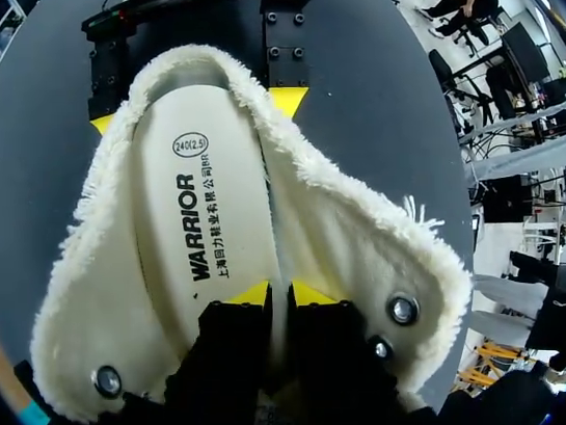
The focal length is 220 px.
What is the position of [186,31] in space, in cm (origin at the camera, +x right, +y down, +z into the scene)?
(-7.6, -14.0, 11.5)

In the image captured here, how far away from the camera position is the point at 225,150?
0.309 ft

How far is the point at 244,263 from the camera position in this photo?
10.3 cm

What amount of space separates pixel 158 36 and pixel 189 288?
0.601ft

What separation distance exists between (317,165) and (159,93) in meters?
0.081

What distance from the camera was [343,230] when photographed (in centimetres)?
7.0

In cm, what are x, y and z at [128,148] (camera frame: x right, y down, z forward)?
(-6.0, -2.4, 6.7)

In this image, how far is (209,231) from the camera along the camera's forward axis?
3.82 inches

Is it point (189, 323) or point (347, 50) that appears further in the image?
point (347, 50)

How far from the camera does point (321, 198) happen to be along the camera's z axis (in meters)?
0.071

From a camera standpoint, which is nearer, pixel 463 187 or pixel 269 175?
pixel 269 175

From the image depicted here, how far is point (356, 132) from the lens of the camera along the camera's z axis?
0.142m

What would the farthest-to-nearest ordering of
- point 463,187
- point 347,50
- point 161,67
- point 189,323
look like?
1. point 463,187
2. point 347,50
3. point 189,323
4. point 161,67

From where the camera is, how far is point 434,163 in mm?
161

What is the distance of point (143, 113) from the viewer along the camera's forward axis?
81mm

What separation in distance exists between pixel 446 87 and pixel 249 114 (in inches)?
78.65

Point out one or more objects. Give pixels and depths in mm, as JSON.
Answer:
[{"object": "insole", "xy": [192, 230], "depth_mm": 95}]

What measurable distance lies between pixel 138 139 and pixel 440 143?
0.239 meters
